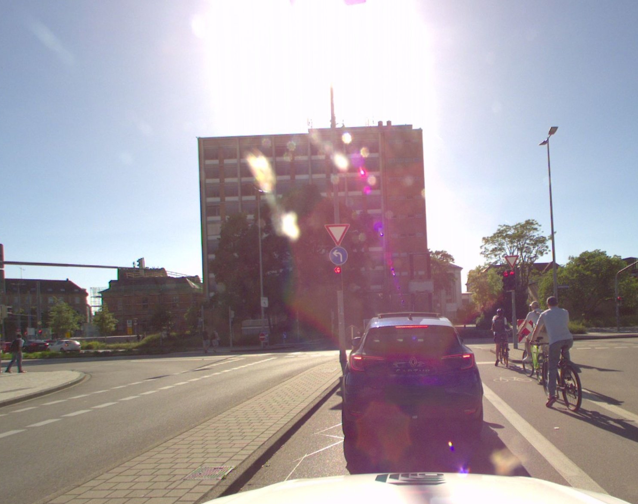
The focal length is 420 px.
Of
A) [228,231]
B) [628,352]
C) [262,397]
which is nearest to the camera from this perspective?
[262,397]

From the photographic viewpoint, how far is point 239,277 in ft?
176

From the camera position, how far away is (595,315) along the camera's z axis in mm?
47026

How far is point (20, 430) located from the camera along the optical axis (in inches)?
291

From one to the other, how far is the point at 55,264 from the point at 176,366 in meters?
10.6

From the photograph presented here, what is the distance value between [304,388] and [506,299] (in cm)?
3384

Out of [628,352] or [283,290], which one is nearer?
[628,352]

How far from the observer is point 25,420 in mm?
8475

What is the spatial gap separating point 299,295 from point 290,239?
661 centimetres

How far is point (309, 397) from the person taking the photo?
7.42 meters

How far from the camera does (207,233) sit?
285ft

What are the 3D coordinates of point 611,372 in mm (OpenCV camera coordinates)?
(7318, 2904, 8989)

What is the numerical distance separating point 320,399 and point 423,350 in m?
3.05

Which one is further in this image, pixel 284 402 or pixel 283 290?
pixel 283 290

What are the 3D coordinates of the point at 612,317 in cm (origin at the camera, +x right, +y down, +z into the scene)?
(3136, 658, 3924)

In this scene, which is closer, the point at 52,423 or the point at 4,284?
the point at 52,423

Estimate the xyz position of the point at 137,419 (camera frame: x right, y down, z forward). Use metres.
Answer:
(-2.90, 2.73, 7.27)

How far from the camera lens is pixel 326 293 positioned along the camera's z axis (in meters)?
52.5

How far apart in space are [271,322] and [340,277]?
19.4 meters

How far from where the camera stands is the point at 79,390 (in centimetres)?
1281

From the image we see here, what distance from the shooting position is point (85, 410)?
8951 mm

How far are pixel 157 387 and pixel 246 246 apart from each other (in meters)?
42.7

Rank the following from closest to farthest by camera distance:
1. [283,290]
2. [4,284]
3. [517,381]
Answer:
[517,381]
[4,284]
[283,290]
